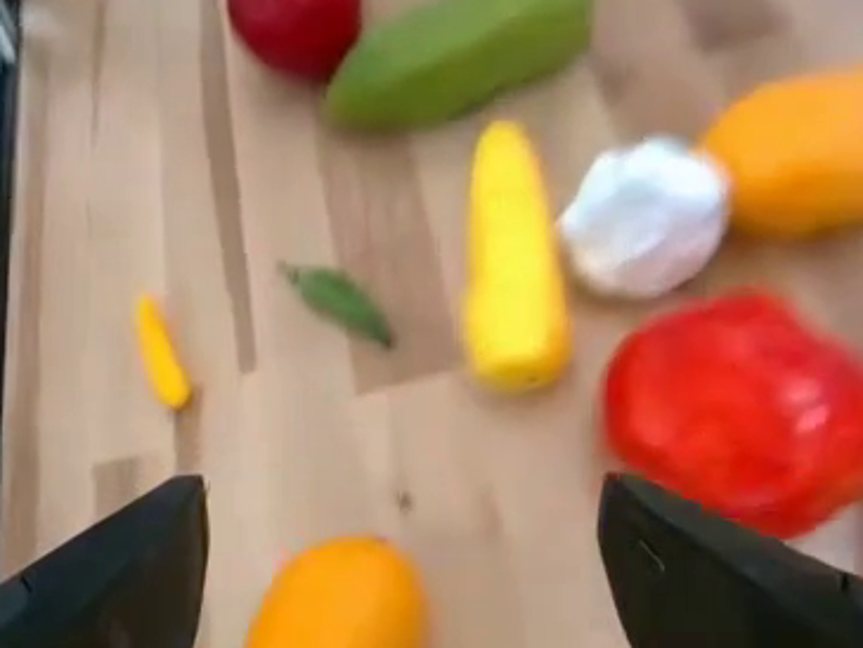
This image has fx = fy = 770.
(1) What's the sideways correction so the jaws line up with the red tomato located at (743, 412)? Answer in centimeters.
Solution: right by 10.7
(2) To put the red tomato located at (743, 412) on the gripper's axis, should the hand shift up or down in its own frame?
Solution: down
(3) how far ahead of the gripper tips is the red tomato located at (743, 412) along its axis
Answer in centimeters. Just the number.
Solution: 10.7
